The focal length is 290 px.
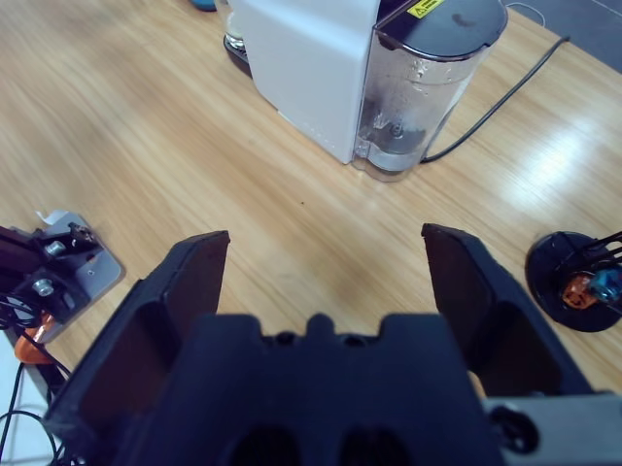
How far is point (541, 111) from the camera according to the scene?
39.1 cm

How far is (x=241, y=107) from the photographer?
0.395 meters

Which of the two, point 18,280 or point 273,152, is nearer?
point 18,280

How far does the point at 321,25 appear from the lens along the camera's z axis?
23.4cm

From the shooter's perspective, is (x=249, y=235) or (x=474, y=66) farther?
(x=249, y=235)

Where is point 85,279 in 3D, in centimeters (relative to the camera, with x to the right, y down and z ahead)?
(-25.3, 3.4, 30.9)

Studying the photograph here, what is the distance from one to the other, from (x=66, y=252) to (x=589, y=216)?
0.588m

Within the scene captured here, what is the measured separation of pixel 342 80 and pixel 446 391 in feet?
0.896

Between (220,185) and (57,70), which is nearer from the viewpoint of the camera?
(220,185)

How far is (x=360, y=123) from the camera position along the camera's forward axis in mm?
297

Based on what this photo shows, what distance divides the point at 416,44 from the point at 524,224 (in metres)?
0.249

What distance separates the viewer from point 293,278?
12.47 inches

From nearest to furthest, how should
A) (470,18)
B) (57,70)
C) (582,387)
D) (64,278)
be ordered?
(582,387), (470,18), (64,278), (57,70)

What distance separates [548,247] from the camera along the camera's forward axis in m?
0.317

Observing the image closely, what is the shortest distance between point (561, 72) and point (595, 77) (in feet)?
0.178

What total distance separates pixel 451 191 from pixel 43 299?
17.91 inches

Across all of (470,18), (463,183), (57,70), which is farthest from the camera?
(57,70)

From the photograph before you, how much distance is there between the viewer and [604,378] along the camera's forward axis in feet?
0.924

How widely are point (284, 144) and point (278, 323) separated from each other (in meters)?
0.227

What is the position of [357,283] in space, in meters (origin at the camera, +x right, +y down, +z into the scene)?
(0.042, 0.040, 0.315)

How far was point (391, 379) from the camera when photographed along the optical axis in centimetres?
4.8

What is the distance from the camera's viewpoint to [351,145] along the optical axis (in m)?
0.326

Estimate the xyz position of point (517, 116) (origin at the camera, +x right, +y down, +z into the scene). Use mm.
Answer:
(269, -177, 388)
